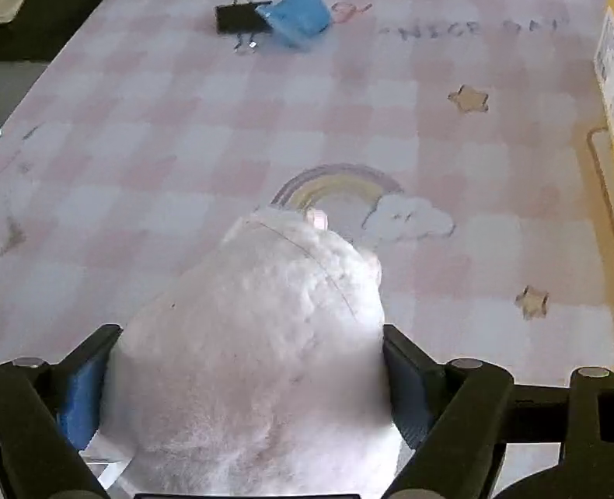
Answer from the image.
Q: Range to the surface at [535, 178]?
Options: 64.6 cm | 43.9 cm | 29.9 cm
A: 29.9 cm
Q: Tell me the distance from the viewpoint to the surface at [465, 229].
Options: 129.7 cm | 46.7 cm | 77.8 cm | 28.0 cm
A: 28.0 cm
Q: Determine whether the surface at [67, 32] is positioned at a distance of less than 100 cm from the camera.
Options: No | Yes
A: Yes
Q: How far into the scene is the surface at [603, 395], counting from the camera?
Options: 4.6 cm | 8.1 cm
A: 8.1 cm
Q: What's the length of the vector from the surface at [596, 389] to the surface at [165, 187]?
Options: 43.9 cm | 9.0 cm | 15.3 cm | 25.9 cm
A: 25.9 cm
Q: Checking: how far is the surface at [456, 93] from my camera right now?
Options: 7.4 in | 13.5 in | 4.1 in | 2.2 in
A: 13.5 in
